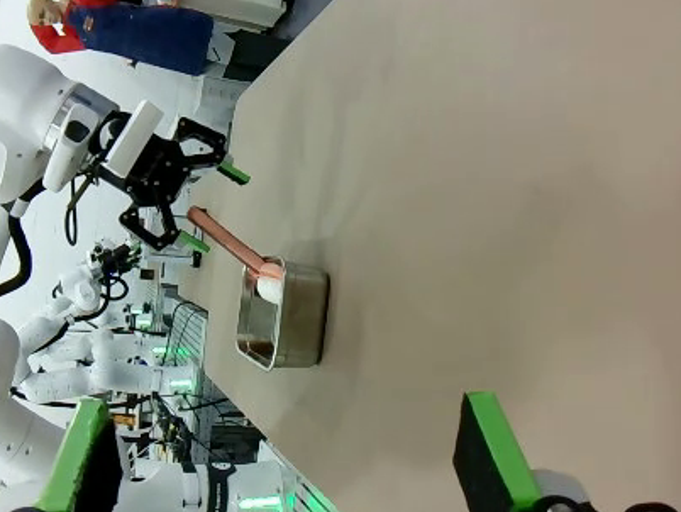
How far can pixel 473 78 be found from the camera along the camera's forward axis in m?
0.453

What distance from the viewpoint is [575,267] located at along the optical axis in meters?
0.337

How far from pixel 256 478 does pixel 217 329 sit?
297 mm

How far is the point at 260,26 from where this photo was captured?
4347 millimetres

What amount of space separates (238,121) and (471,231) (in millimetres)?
882

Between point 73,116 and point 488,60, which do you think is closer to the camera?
point 488,60

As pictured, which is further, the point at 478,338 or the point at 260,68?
the point at 260,68

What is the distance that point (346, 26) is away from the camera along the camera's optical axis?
724 mm

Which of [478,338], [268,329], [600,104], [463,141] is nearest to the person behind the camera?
[600,104]

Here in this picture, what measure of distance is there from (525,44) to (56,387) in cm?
203.6

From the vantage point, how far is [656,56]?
0.287 metres

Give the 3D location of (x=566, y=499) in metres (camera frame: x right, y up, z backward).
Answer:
(0.040, -0.042, -0.097)

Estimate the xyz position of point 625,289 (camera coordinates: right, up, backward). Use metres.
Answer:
(0.150, -0.017, -0.299)

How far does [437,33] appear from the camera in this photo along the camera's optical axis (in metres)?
0.510

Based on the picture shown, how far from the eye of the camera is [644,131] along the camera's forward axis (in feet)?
0.969

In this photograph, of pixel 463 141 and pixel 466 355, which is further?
pixel 463 141

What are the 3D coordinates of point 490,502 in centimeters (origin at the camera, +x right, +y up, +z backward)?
(2.9, -4.7, -10.9)

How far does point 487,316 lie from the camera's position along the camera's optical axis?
1.337 ft

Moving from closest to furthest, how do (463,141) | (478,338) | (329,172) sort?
1. (478,338)
2. (463,141)
3. (329,172)

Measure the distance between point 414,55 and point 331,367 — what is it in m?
0.324

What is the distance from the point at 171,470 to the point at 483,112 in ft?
2.879

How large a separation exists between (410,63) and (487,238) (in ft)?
0.706

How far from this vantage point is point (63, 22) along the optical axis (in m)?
2.728
